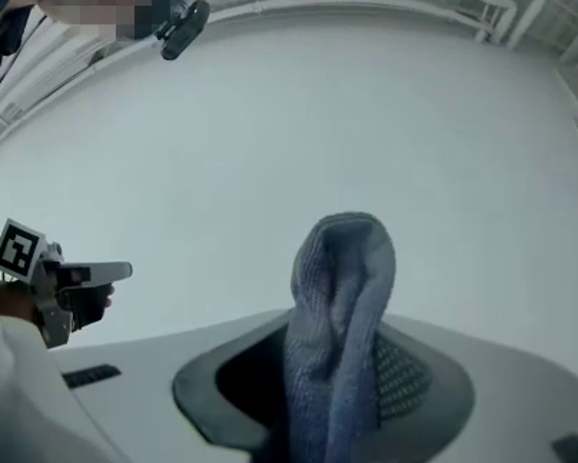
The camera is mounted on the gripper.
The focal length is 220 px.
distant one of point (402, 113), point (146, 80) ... point (146, 80)
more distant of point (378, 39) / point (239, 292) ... point (378, 39)
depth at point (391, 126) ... 26.3 inches
